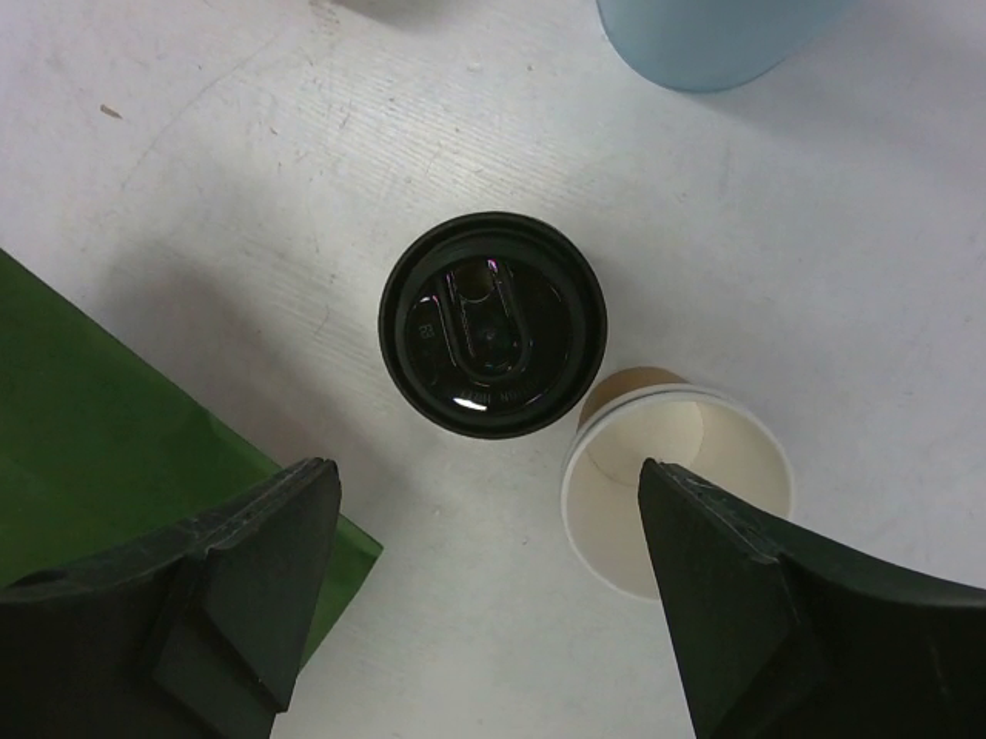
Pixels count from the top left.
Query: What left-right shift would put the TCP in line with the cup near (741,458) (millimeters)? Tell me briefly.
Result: 106 millimetres to the right, more or less.
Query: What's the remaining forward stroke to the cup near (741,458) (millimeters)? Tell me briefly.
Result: About 50 millimetres along the axis.
